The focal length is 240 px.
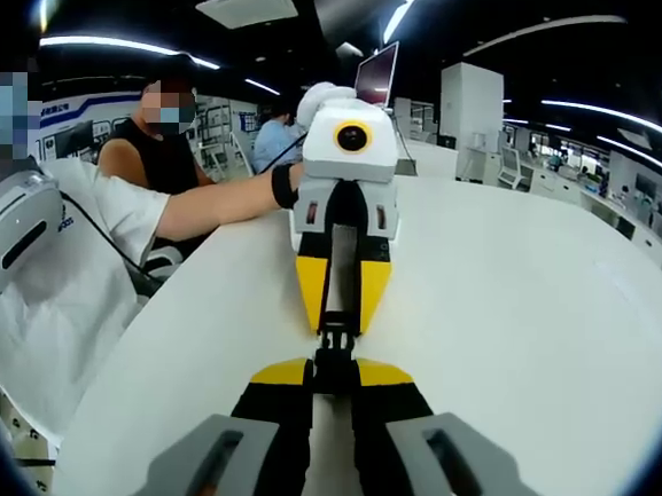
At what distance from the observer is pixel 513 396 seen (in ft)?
0.327

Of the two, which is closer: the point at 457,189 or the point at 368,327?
the point at 368,327

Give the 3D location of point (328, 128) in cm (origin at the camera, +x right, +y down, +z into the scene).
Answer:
(-0.2, -9.0, 16.7)

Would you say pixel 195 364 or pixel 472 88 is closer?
pixel 195 364

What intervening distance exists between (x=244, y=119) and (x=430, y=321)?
21.555 feet

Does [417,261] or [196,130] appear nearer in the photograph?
[417,261]

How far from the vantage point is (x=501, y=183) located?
2.726 meters

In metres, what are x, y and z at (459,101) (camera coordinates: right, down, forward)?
(2.393, -2.788, 3.472)

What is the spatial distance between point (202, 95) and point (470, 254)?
649.4cm

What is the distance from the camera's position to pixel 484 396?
105 millimetres

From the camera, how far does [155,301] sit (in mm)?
170

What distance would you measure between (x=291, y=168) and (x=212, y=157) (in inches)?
223.66

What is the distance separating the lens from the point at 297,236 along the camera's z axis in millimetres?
179

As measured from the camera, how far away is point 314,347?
145 millimetres

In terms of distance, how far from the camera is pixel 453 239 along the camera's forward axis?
0.911 feet

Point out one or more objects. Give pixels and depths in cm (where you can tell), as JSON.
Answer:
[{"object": "bench", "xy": [516, 304], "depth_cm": 16.8}, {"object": "buckle", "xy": [334, 340], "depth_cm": 14.2}, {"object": "wall sign", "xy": [86, 107]}]

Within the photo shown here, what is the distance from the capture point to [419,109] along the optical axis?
4.908 metres

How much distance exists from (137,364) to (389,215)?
0.710 feet
